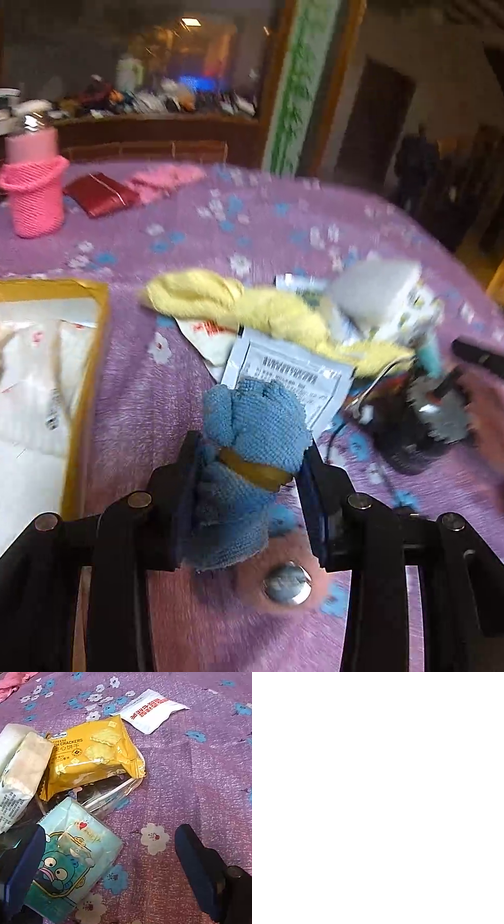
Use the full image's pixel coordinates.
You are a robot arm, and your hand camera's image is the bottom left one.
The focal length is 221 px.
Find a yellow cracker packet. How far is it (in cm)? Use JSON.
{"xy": [89, 752], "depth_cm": 16.4}
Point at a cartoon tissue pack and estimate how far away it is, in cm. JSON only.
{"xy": [72, 856], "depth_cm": 13.4}
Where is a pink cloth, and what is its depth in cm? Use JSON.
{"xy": [14, 682], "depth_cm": 46.8}
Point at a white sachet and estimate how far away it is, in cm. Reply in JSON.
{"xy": [150, 709], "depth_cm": 26.1}
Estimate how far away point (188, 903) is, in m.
0.115
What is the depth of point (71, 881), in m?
0.126
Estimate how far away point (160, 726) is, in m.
0.243
